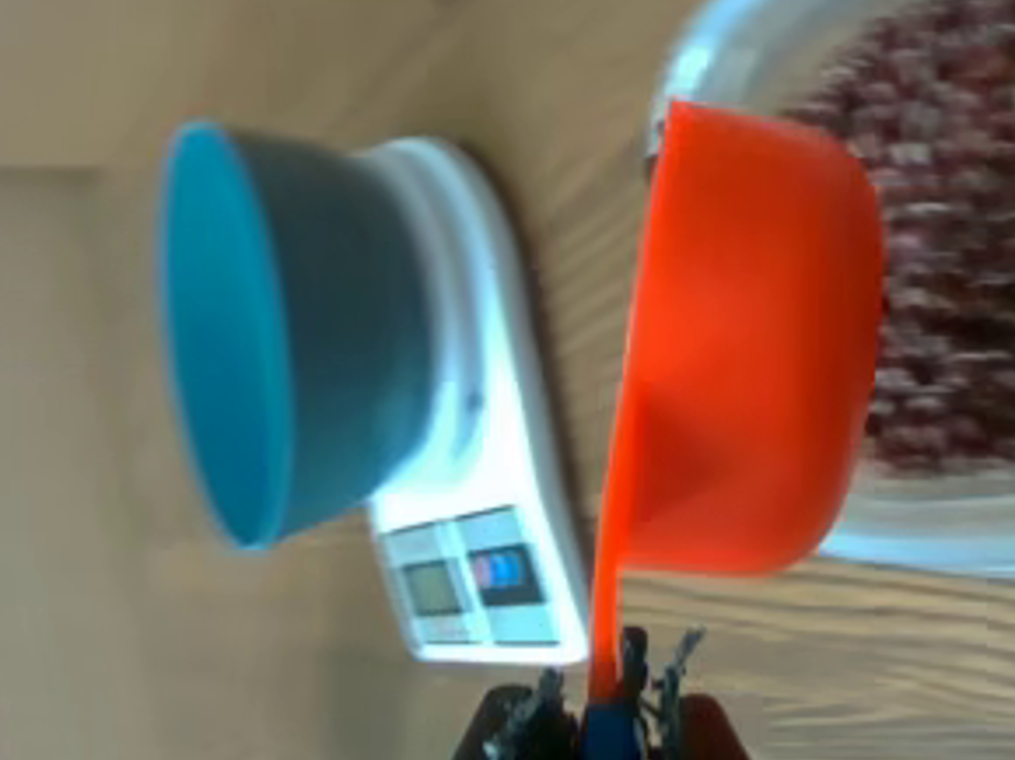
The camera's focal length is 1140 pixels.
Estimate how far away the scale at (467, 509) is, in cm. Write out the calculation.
Actual size ≈ 21.4 cm
Edge pixels: (394, 141), (502, 662)
Apparent size = √((502 − 394)² + (662 − 141)²) = 532 px
Depth = focal length × actual size / apparent size = 1140 × 21.4 / 532 = 45.9 cm
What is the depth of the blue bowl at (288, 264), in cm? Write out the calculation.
Actual size ≈ 13.7 cm
Edge pixels: (276, 139), (320, 518)
Apparent size = √((320 − 276)² + (518 − 139)²) = 382 px
Depth = focal length × actual size / apparent size = 1140 × 13.7 / 382 = 40.9 cm
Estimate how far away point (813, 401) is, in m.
0.128
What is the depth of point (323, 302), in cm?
38.4
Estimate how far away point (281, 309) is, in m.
0.372
